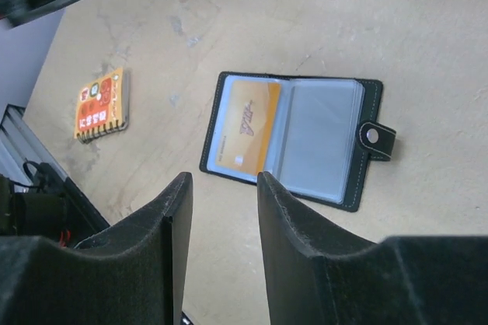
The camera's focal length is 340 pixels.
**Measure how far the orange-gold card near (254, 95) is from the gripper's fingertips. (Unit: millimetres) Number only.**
179

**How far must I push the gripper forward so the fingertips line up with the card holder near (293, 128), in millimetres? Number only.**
109

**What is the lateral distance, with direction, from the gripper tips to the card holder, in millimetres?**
58 to the right

